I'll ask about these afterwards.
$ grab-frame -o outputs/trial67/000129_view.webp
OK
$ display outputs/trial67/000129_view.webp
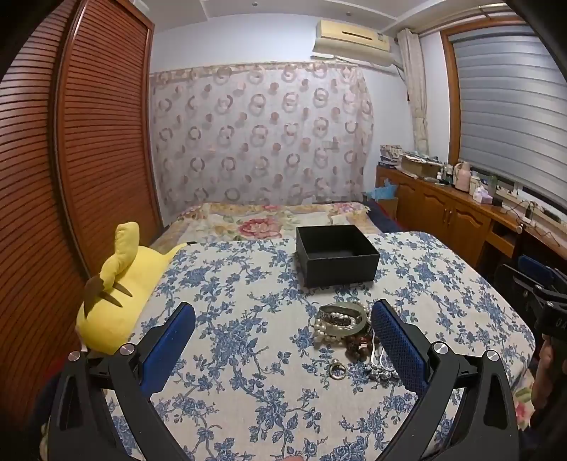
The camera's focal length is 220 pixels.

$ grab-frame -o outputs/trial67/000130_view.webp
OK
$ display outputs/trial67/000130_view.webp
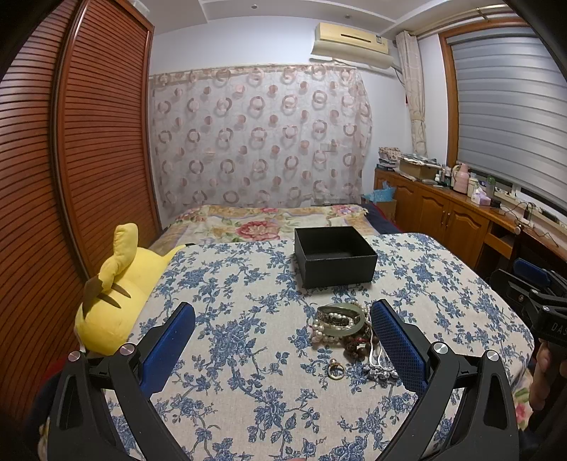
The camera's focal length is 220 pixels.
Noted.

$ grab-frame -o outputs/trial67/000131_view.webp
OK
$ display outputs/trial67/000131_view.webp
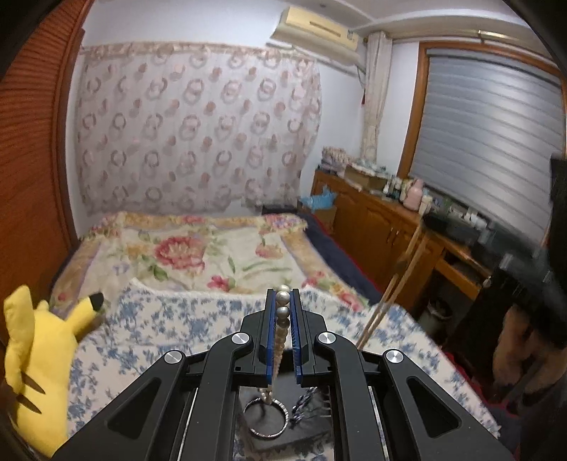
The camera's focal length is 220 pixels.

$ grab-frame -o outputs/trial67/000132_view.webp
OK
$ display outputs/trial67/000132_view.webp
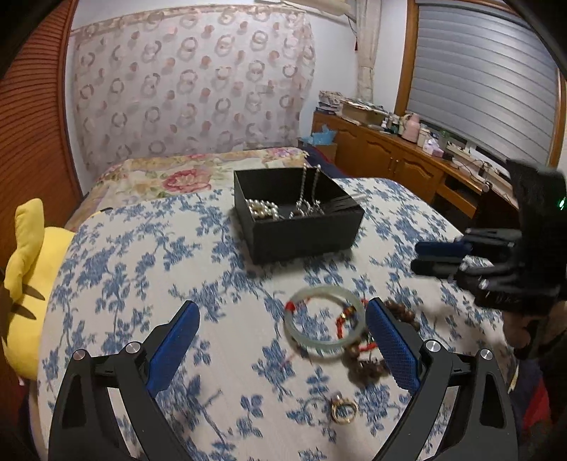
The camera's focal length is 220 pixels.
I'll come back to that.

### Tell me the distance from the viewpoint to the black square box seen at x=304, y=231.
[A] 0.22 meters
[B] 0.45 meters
A

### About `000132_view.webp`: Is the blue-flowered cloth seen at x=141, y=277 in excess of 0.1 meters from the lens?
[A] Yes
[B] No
A

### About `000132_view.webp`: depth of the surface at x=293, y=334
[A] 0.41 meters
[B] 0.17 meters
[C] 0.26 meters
B

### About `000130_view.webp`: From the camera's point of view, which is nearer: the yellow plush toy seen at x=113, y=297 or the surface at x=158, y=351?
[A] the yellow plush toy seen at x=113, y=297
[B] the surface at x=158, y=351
B

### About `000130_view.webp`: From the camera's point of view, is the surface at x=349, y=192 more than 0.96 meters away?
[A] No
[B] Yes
B

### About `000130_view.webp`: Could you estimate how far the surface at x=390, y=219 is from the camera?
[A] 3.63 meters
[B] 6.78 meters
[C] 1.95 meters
C

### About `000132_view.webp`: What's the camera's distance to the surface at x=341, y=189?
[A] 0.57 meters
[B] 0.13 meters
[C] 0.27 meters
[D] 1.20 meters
C

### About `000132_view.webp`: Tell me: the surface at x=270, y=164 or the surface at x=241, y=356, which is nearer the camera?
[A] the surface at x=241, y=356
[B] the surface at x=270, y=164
A

